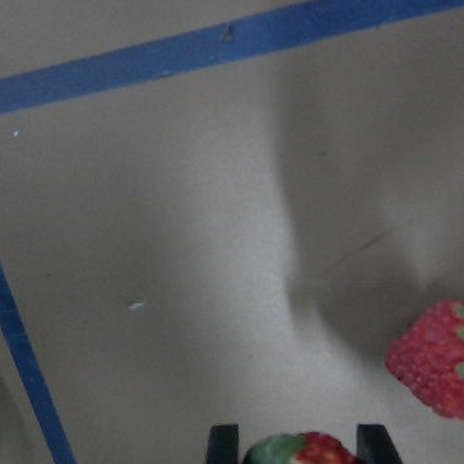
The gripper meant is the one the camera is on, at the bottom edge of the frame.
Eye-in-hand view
Operator: Do we move right or left to line up with the strawberry at pixel (x=459, y=358)? Tell me briefly.
Robot: The strawberry at pixel (x=459, y=358)? right.
Operator: Using the camera on my hand, how far up or down is the strawberry at pixel (x=459, y=358) from where I point, in m? Tell me briefly.
Robot: 0.03 meters up in the wrist view.
